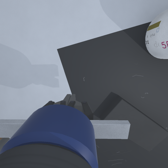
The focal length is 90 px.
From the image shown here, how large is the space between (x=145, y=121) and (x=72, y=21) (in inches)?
8.78

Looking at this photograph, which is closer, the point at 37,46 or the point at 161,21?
the point at 161,21

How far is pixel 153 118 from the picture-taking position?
0.20 meters

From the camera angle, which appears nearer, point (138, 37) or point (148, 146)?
point (138, 37)

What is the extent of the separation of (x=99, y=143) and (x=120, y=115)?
98mm

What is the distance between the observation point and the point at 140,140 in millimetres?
192

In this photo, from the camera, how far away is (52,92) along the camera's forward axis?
0.595 feet

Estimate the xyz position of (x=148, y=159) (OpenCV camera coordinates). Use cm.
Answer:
(16.4, 19.1, 23.6)

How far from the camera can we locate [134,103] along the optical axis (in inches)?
7.54

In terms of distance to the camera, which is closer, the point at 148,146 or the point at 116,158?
the point at 148,146

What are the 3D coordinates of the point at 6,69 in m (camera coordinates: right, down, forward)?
(-0.140, -0.026, 0.167)

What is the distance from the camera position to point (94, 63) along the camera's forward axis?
167 mm

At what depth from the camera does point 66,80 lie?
0.17m

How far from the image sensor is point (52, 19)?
147 millimetres

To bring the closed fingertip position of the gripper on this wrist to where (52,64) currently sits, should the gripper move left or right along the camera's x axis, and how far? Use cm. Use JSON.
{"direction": "left", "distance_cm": 3.6}

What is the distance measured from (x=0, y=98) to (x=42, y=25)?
0.16 m

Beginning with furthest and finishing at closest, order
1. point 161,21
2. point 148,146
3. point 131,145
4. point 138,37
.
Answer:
point 131,145
point 148,146
point 138,37
point 161,21

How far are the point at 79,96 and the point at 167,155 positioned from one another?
0.27 metres

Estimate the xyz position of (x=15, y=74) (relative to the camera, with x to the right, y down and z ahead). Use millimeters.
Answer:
(-126, -18, 170)

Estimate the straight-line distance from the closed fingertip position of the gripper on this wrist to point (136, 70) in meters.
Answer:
0.13

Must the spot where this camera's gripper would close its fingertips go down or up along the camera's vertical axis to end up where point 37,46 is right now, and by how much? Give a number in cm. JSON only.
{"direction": "up", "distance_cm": 8.6}

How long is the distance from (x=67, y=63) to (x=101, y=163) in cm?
26.1

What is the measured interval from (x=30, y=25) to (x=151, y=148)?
12.97 inches

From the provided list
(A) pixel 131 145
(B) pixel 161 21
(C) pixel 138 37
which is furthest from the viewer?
(A) pixel 131 145

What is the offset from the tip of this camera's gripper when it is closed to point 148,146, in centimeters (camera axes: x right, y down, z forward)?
(15.6, 11.1, 5.4)

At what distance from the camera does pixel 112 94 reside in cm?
18.5

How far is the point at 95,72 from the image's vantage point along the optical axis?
0.17 metres
